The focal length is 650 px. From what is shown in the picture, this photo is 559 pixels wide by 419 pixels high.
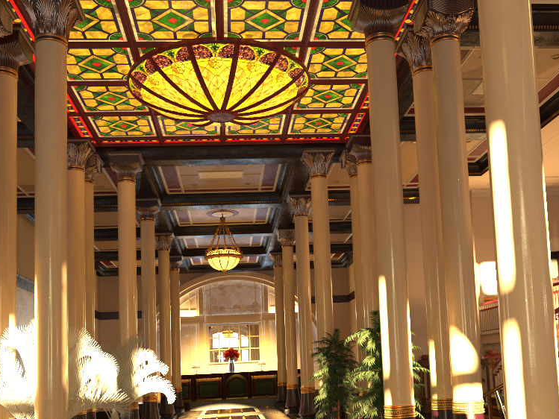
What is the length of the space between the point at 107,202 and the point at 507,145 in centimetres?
1444

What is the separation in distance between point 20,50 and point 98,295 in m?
21.2

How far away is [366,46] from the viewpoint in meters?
8.38

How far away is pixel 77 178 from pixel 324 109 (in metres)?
4.78

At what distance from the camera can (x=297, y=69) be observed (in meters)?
10.5

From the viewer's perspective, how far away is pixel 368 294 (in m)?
12.3

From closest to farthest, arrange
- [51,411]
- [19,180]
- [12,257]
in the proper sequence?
[51,411]
[12,257]
[19,180]

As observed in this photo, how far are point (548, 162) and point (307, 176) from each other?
635cm

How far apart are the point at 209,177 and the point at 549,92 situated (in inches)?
311

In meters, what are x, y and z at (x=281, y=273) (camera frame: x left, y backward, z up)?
(-0.13, -24.85, -2.45)

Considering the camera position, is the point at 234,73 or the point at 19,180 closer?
the point at 234,73

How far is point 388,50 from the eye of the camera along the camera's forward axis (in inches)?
323

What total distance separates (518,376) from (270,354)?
82.7ft

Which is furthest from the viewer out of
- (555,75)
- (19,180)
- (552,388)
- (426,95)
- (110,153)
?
(19,180)

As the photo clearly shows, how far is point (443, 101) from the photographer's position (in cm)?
815

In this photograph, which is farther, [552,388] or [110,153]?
[110,153]

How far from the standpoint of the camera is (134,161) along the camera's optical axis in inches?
525

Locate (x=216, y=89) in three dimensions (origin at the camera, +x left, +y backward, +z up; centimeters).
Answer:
(99, -1031, 181)

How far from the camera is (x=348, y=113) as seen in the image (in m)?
12.7

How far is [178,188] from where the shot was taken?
1709 cm

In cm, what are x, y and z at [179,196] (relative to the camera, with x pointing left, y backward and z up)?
(266, -1759, 32)

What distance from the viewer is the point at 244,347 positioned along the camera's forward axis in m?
28.6

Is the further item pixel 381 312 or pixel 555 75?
pixel 555 75
